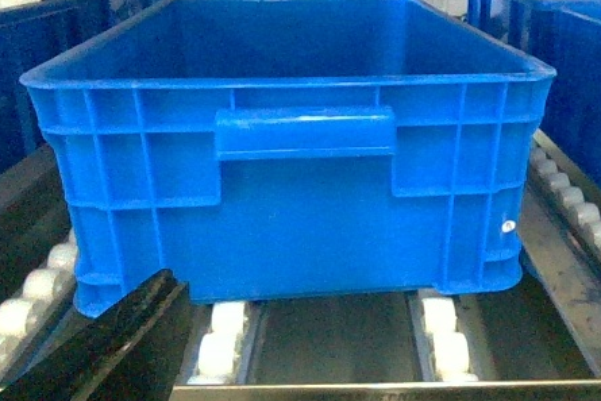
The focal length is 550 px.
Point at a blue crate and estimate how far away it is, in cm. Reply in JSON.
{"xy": [304, 146], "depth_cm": 31.3}
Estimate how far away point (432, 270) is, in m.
0.378
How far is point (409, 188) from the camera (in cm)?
34.7
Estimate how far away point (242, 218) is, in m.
0.342
